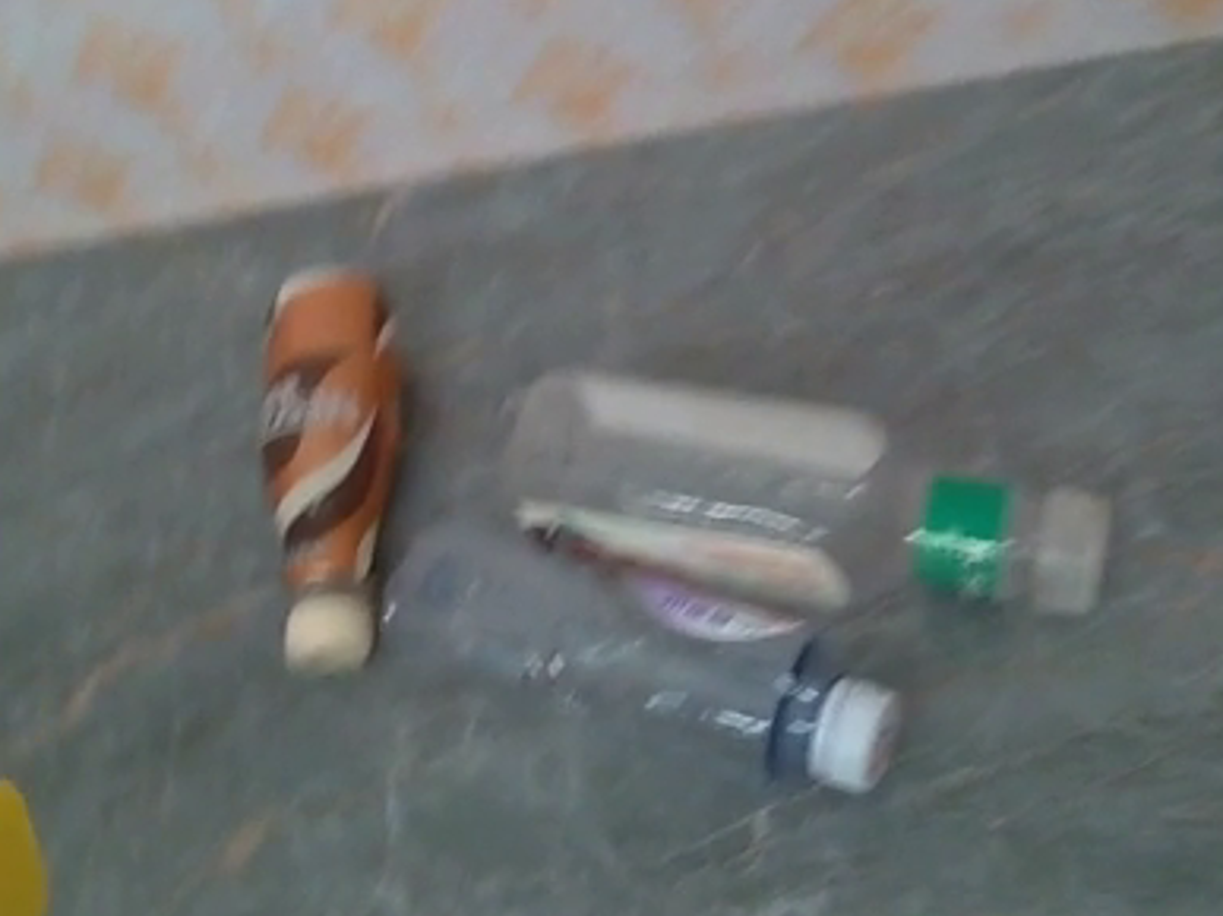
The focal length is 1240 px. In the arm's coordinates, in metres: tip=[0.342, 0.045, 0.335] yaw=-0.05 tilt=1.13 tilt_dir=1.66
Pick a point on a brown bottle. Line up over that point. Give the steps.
Brown bottle: at (330, 355)
Going straight down, the gripper lands: below the picture
Offset right in the picture ≈ -0.211 m
Offset up in the picture ≈ 0.291 m
Picture right, in the arm's axes = (cos(yaw), sin(yaw)) = (cos(-0.05), sin(-0.05)) = (0.999, -0.050)
Picture up, in the arm's axes = (-sin(yaw), cos(yaw)) = (0.050, 0.999)
Move = offset right × picture right + offset up × picture up = -0.211 × (0.999, -0.050) + 0.291 × (0.050, 0.999) = (-0.196, 0.301) m
Goal = tip + move = (0.342, 0.045) + (-0.196, 0.301) = (0.146, 0.346) m
Distance to move = √((-0.196)² + 0.301²) = 0.359 m
Lined up before moving (within 0.02 m)? 0.359 ≥ 0.02, so no
